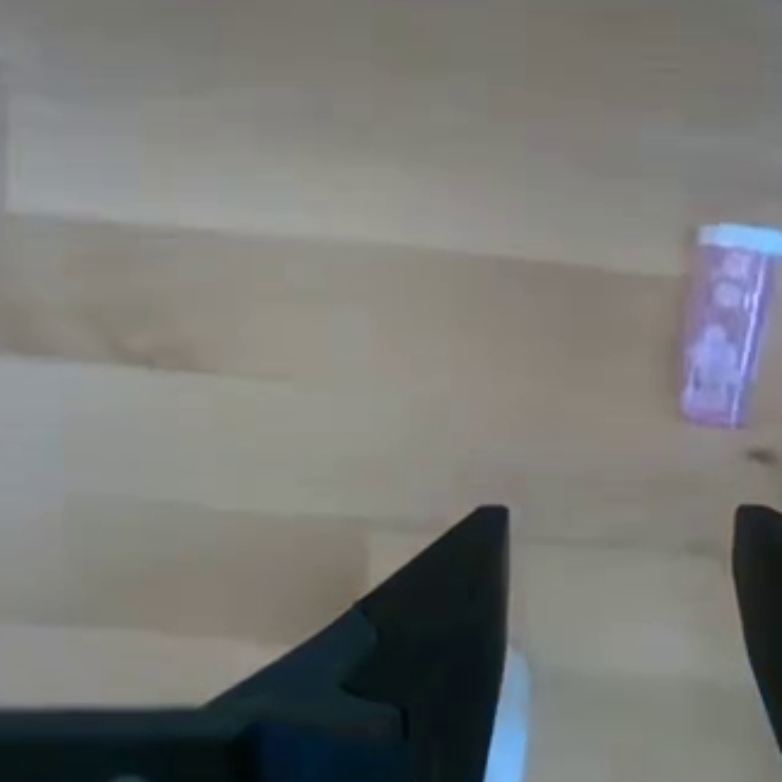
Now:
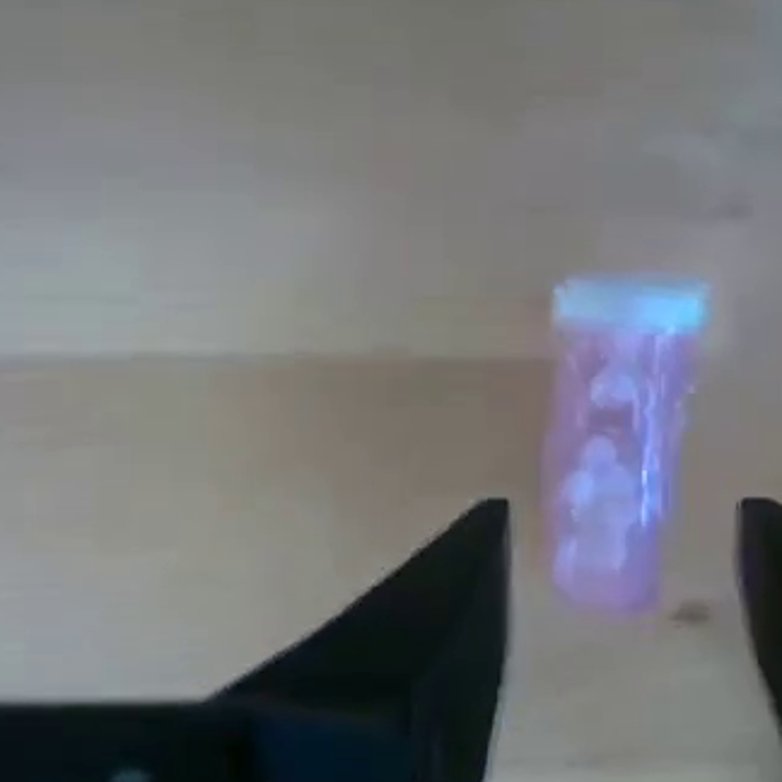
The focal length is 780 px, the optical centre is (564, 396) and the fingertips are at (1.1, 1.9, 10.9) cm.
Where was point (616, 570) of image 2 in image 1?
[720, 409]
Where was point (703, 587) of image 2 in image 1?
[773, 439]
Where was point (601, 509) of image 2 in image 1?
[714, 371]
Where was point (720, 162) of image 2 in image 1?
out of view
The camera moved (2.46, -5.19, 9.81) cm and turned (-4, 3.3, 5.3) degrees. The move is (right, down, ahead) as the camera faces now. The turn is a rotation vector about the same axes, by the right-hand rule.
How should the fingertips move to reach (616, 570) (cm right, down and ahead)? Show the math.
Match in image 1: (720, 409)
Lens distortion: small
Corrected for the turn = (720, 409) rotated by (4, -3.3, -5.3) degrees = (672, 342)
Disparity in y = 342 - 570 = -228 px
Pixels from centre = 342 - 396 = -54 px
Depth = (focal length * move down - pixels from centre * move ahead) / disparity = (780 * (-5.19) - (-54) * 9.81) / (-228) = (-4048.2 - (-529.74)) / (-228) = -3518.46 / (-228) = 15.4 cm
Right of the camera = (x - centre x) * depth / focal length = (616 - 564) * 15.4 / 780 = 1.0 cm
Down from the camera = (y - centre y) * depth / focal length = (570 - 396) * 15.4 / 780 = 3.4 cm
From the fingertips = (right, down, depth) - fingertips = (1.0, 3.4, 15.4) - (1.1, 1.9, 10.9) = (-0.1, 1.5, 4.5) cm
Between the fingers? no
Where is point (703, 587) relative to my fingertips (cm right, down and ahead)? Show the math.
Match in image 1: (773, 439)
Lens distortion: small
Corrected for the turn = (773, 439) rotated by (4, -3.3, -5.3) degrees = (726, 367)
Disparity in y = 367 - 587 = -220 px
Pixels from centre = 367 - 396 = -29 px
Depth = (focal length * move down - pixels from centre * move ahead) / disparity = (780 * (-5.19) - (-29) * 9.81) / (-220) = (-4048.2 - (-284.49)) / (-220) = -3763.71 / (-220) = 17.1 cm
Right of the camera = (x - centre x) * depth / focal length = (703 - 564) * 17.1 / 780 = 3.0 cm
Down from the camera = (y - centre y) * depth / focal length = (587 - 396) * 17.1 / 780 = 4.2 cm
From the fingertips = (right, down, depth) - fingertips = (3.0, 4.2, 17.1) - (1.1, 1.9, 10.9) = (1.9, 2.3, 6.2) cm
Between the fingers? no
